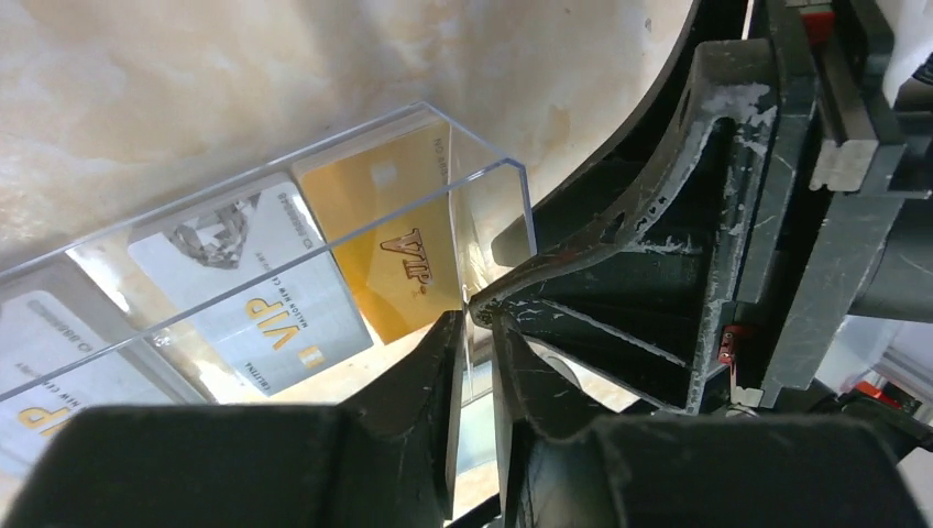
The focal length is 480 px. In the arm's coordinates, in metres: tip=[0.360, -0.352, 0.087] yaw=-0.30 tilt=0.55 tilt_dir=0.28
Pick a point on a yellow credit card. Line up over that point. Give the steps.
Yellow credit card: pixel (396, 263)
Where the gripper would land: (417, 254)
Error right in the picture ≈ -0.009 m
Error up in the picture ≈ -0.003 m
Picture right, in the arm's axes = (cos(yaw), sin(yaw)) = (cos(-0.30), sin(-0.30)) = (0.955, -0.296)
Picture up, in the arm's axes = (-sin(yaw), cos(yaw)) = (0.296, 0.955)
Move = error right * picture right + error up * picture up = -0.009 * (0.955, -0.296) + (-0.003) * (0.296, 0.955) = (-0.009, 0.000) m
New position = tip + move = (0.360, -0.352) + (-0.009, 0.000) = (0.351, -0.352) m
Length of the move = sqrt((-0.009)^2 + 0.000^2) = 0.009 m
Lined up already (within 0.02 m)? 0.009 < 0.02, so yes
